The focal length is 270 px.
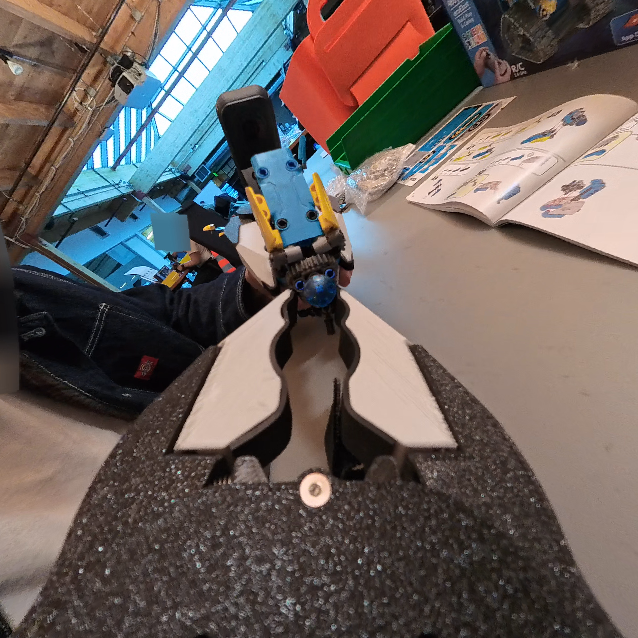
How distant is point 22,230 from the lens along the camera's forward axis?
4.524 m

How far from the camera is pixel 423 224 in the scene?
0.321m

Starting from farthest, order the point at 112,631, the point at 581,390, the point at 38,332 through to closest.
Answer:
the point at 38,332 → the point at 581,390 → the point at 112,631

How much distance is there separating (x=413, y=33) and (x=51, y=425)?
972mm

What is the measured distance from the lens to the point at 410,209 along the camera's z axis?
14.50 inches

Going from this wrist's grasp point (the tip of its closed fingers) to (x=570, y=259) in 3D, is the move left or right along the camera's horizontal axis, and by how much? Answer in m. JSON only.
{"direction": "right", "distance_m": 0.164}

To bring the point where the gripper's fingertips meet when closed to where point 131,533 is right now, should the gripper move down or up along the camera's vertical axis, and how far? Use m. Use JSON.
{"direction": "down", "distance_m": 0.054}

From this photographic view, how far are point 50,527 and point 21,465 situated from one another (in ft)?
0.213

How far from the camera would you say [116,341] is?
36.8 centimetres

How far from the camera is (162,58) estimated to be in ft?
15.177

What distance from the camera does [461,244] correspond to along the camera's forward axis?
25.4cm

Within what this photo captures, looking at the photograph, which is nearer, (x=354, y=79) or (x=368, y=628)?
(x=368, y=628)

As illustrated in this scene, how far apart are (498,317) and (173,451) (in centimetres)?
19.9

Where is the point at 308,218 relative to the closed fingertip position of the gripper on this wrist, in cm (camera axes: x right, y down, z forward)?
(-0.4, -3.7, -1.3)

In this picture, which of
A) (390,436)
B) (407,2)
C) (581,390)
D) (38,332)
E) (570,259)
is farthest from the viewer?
(407,2)

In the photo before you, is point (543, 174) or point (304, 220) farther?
point (543, 174)

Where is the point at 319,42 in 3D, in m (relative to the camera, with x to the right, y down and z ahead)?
(0.001, -0.596, 0.578)

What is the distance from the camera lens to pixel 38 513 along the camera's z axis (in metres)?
0.249

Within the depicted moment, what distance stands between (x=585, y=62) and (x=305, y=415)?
1.627 ft

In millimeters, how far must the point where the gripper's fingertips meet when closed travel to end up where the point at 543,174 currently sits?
229

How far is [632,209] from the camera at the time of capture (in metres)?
0.160

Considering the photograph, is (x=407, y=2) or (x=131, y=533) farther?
(x=407, y=2)

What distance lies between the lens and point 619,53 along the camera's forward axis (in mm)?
273

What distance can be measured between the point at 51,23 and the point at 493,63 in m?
4.669

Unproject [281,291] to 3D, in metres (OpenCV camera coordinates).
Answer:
(-0.023, -0.017, 0.162)

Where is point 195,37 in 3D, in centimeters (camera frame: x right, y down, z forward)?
(-221.2, -504.6, 479.6)

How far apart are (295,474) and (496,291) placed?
20.7 centimetres
